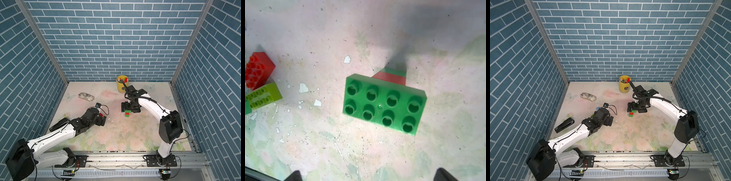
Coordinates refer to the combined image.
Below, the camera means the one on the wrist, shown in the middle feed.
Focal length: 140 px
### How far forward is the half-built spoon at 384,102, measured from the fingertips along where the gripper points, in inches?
1.0in

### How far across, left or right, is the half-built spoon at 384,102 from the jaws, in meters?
0.013m right

